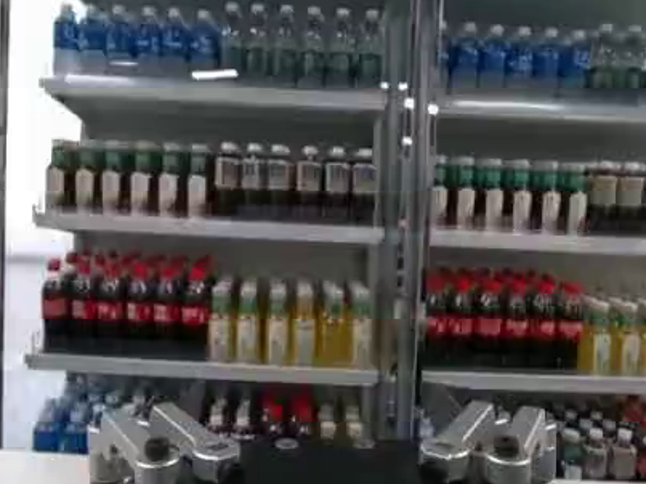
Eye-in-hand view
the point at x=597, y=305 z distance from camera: 56.0 inches
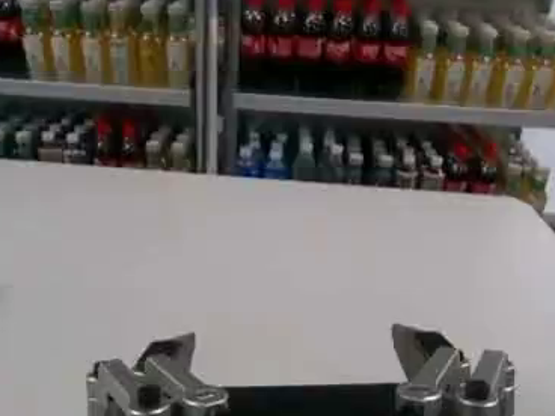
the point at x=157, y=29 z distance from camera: 50.3 inches
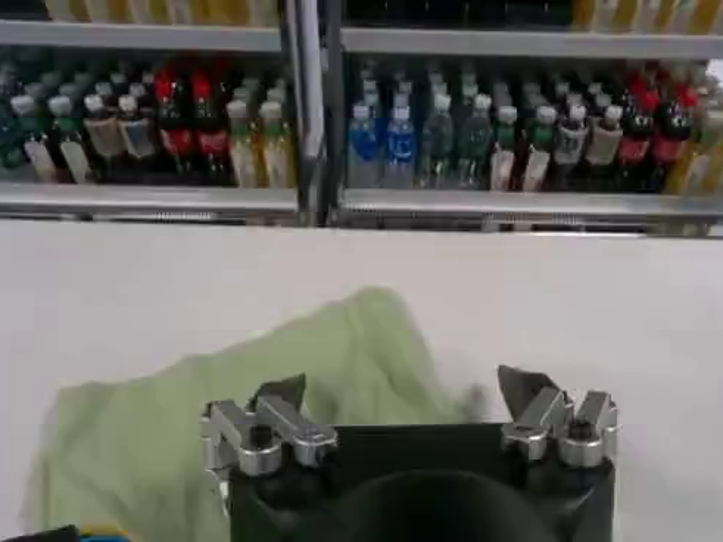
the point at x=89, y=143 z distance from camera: 42.7 inches
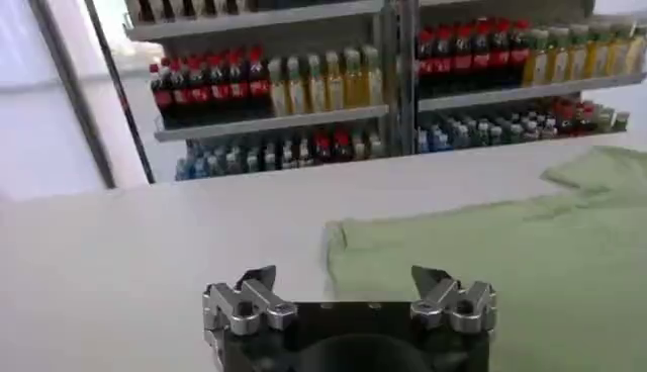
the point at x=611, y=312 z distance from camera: 10.6 inches
